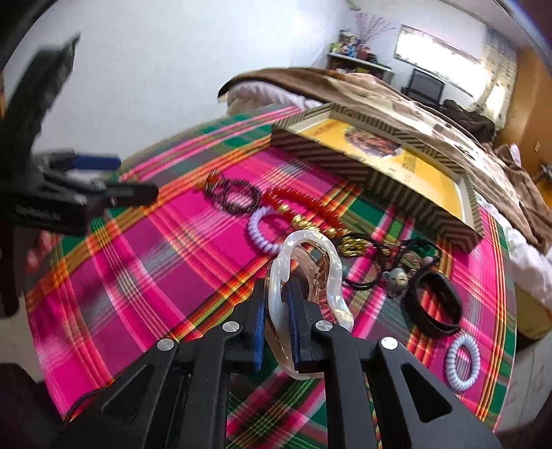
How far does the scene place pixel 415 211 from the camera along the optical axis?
21.4 centimetres

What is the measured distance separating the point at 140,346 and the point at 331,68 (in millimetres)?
2819

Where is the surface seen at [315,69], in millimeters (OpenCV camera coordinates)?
(202, -798, 804)

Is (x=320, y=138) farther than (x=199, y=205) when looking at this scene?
Yes

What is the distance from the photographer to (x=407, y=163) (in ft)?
1.009

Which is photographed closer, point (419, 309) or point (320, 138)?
point (419, 309)

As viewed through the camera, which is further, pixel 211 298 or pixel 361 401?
pixel 211 298

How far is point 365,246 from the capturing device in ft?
0.604

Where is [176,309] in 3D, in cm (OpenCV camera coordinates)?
(-7.0, 5.6, 13.5)

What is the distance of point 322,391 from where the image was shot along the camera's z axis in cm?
10.6

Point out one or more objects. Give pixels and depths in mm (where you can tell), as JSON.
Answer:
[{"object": "pale blue coil", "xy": [461, 361]}, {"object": "pearly white clip", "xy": [303, 276]}, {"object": "striped box", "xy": [379, 179], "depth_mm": 222}, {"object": "black band", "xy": [434, 300]}]

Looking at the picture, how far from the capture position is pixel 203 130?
32.2 centimetres

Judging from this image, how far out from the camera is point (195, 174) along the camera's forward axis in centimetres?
23.7

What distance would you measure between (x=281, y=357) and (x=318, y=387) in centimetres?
3.7

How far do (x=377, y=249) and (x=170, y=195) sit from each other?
0.718 ft

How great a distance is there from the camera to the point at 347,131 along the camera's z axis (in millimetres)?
358

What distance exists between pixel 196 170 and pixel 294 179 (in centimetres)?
12.1

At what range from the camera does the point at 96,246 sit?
158 millimetres
